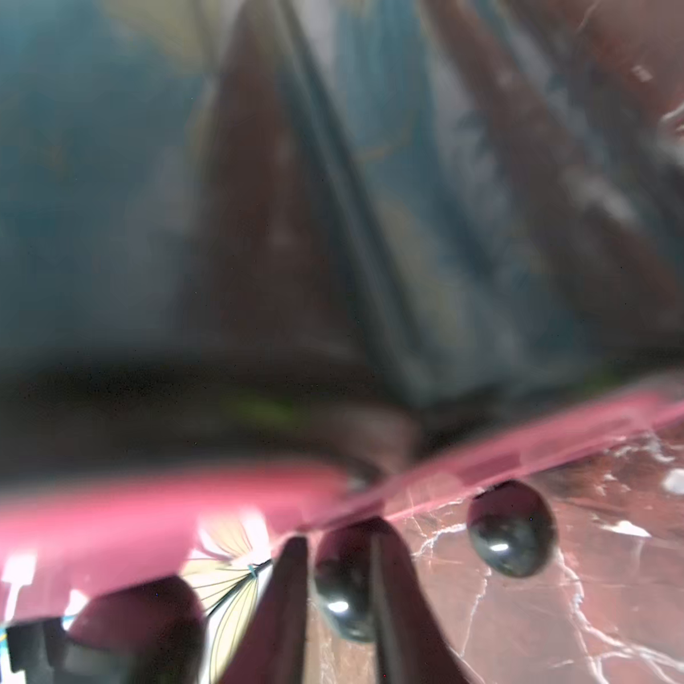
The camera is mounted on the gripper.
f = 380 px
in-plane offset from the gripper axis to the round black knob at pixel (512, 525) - 57 mm to the right, then 21 mm down
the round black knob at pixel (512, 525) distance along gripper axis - 25 mm
